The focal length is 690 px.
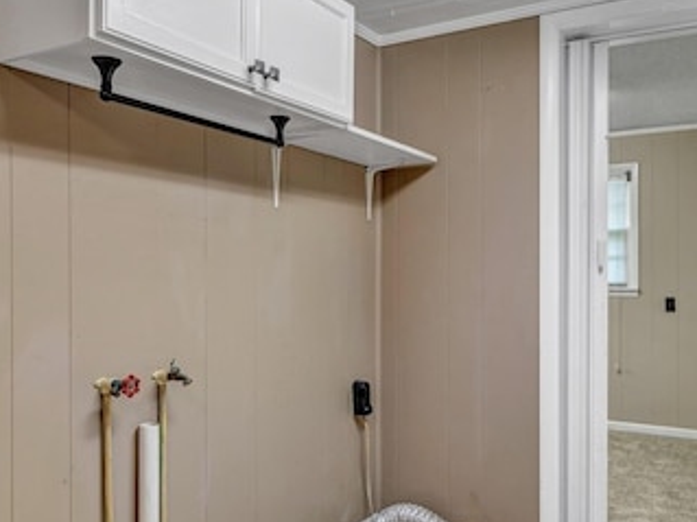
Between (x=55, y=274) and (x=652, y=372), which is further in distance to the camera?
(x=652, y=372)

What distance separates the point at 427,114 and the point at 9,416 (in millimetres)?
2112

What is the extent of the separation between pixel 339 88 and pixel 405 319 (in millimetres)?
1228

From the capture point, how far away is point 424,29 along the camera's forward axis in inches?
120

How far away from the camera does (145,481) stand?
183 centimetres

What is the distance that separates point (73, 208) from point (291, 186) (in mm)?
975

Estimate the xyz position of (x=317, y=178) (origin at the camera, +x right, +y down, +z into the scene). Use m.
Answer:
(-0.12, -0.32, 2.73)

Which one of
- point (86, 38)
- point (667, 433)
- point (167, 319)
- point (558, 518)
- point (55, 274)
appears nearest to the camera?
point (86, 38)

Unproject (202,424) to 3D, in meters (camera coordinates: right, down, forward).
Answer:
(-0.46, 0.52, 2.14)

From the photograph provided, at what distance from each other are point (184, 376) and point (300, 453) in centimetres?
76

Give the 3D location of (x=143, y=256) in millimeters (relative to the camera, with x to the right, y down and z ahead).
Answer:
(-580, -9, 1938)

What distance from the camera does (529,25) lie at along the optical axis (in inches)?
112

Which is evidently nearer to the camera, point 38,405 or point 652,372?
point 38,405

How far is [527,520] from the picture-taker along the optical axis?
2.79 meters

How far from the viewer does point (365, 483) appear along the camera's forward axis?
302 centimetres

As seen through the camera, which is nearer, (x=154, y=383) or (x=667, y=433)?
(x=154, y=383)

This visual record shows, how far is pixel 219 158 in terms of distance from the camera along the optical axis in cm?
222

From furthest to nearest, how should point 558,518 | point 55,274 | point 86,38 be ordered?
1. point 558,518
2. point 55,274
3. point 86,38

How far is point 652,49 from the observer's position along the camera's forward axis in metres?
3.49

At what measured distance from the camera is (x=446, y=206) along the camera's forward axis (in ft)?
9.85

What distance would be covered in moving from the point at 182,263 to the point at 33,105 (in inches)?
24.2

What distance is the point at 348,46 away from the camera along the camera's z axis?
226cm

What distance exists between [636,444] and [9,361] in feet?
14.7
